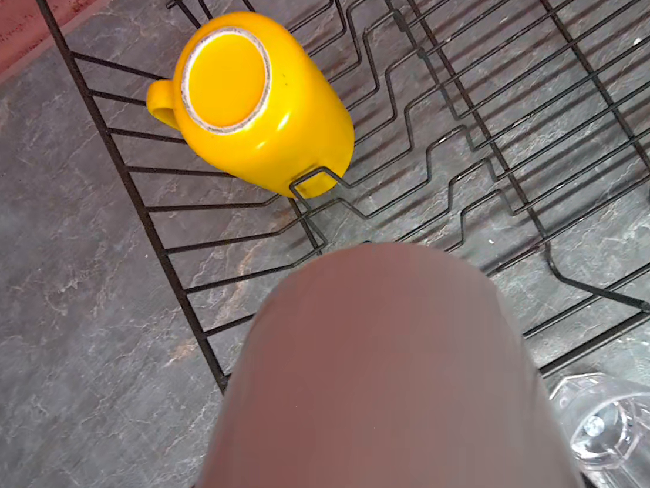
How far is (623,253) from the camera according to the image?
0.839ft

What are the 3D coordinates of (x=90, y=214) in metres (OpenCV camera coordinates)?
(-0.208, -0.023, 0.401)

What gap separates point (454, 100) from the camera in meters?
0.302

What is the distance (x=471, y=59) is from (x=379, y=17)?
0.270ft

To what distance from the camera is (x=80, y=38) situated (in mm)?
423

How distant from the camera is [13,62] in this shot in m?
0.449

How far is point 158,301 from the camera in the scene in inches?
14.61

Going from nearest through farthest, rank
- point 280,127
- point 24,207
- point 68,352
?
point 280,127, point 68,352, point 24,207

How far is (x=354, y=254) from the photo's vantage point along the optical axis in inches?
3.69

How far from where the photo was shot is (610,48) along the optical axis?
0.270m

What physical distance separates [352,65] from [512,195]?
161 millimetres

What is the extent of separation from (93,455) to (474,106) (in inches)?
16.66

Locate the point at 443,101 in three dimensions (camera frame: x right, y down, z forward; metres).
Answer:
(0.094, -0.104, 0.305)

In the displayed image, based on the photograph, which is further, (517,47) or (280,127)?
(517,47)

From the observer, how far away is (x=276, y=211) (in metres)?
0.343

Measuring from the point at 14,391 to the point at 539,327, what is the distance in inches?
18.52

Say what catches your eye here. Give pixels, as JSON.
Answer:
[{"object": "grey mug", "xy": [377, 410]}]

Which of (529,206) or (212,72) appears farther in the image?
(529,206)
